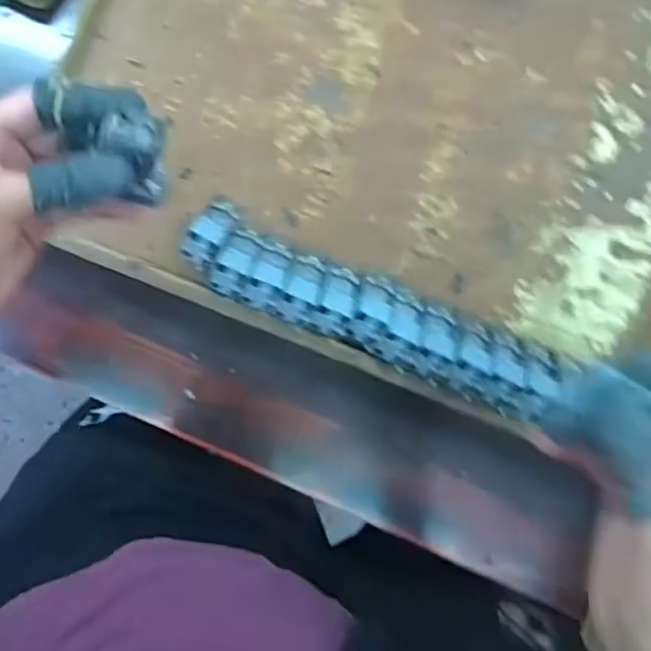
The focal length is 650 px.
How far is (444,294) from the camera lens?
0.500 m

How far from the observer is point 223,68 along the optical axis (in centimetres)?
46.9

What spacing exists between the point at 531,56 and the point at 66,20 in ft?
1.188

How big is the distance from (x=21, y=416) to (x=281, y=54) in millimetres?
890

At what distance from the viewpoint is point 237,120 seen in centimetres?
47.5

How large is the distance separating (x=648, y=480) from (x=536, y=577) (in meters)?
0.242

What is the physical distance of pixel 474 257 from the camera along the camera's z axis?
0.500 metres

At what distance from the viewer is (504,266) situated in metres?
0.504

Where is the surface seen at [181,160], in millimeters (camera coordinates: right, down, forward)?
(-110, -127, 477)

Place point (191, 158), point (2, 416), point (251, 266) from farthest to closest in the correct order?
point (2, 416)
point (191, 158)
point (251, 266)

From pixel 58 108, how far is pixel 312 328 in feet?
0.732

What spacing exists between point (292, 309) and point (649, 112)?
0.311 m

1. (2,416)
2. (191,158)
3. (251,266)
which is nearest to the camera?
(251,266)

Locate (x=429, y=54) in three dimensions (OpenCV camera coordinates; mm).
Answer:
(78, -208, 487)

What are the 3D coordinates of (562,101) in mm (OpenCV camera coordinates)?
(176, -170, 497)

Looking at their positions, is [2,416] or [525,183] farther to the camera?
[2,416]

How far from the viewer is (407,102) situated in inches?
19.14

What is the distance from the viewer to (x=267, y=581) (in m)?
0.408

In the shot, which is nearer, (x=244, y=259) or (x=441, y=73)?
(x=244, y=259)

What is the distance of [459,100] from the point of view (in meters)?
0.490

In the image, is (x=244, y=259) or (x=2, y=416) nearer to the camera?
(x=244, y=259)

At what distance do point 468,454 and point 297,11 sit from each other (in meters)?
0.353

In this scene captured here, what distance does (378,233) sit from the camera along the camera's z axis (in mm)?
499
